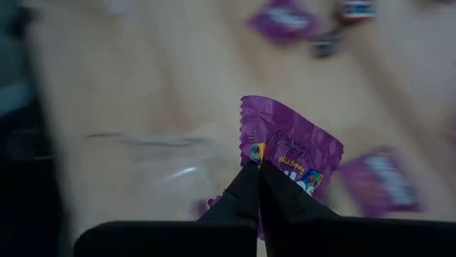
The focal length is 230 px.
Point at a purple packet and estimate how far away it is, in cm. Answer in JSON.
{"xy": [379, 185], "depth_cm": 25.9}
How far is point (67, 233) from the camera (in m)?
0.328
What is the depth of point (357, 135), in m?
0.282
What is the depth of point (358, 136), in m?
0.281
